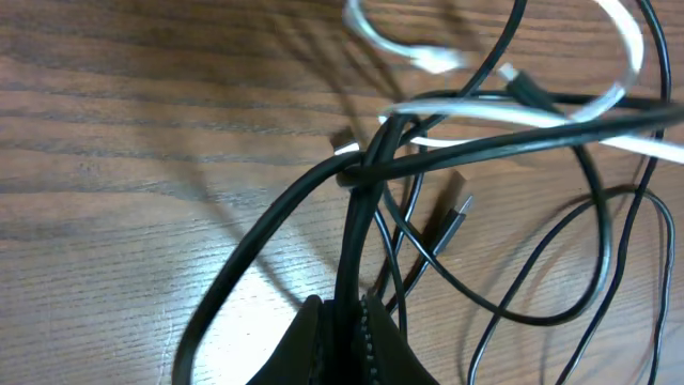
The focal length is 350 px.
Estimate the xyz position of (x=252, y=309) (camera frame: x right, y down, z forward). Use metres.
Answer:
(-0.047, 0.060, 0.179)

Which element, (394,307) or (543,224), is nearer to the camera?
(394,307)

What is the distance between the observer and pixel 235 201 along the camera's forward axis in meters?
0.16

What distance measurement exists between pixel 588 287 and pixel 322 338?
28.1 cm

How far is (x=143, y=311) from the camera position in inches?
6.32

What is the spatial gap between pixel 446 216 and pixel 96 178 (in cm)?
17.8

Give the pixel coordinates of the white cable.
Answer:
(502, 107)

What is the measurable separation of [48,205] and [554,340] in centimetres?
33.7

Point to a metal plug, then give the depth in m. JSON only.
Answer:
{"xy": [457, 209], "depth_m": 0.211}

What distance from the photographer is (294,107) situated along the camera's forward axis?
16.4 centimetres

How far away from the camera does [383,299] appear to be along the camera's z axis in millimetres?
207

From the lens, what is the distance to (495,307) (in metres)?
0.24

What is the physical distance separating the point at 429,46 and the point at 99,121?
15.6 cm

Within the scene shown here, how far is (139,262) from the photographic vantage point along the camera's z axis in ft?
0.51

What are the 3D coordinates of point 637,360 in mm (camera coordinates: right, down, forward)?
(278, 159, 326)

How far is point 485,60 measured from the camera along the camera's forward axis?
0.633 feet

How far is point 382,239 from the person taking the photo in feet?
0.64

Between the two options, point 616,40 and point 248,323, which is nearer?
point 248,323
